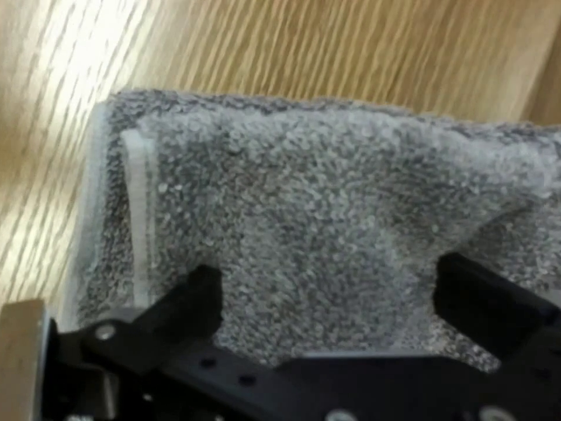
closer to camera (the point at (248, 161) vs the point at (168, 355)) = point at (168, 355)
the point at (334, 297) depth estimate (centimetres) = 15
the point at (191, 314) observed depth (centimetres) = 12
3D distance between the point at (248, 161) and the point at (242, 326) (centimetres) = 6
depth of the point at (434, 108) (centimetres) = 16
